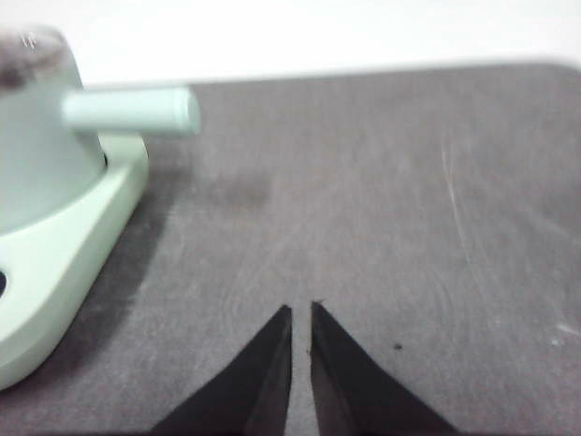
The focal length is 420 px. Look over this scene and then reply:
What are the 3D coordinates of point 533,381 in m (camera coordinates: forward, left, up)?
(0.225, -0.131, -0.088)

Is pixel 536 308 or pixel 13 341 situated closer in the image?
pixel 13 341

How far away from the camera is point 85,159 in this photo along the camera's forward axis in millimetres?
302

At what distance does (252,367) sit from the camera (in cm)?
8.6

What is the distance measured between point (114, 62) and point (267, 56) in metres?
0.24

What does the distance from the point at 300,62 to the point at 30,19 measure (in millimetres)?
411

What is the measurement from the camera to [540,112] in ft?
1.69

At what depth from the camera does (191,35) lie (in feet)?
2.13

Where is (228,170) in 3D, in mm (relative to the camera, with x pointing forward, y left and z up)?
(440, 64, 49)

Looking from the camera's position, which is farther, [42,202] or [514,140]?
[514,140]

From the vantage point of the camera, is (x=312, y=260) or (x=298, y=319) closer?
(x=298, y=319)

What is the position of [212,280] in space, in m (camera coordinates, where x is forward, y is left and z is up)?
(0.305, 0.056, -0.045)

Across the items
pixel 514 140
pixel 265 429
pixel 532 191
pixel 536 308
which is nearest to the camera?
pixel 265 429

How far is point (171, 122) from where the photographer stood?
0.883 ft

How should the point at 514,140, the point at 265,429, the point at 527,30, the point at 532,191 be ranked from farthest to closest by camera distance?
1. the point at 527,30
2. the point at 514,140
3. the point at 532,191
4. the point at 265,429

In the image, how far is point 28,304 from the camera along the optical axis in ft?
0.72

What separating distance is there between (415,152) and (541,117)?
184mm

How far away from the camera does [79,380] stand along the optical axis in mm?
243

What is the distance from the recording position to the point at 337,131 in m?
0.51

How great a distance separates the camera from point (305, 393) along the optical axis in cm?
22.8

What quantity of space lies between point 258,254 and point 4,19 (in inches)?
24.00

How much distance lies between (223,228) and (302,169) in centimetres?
11.8

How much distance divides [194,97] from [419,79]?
460mm
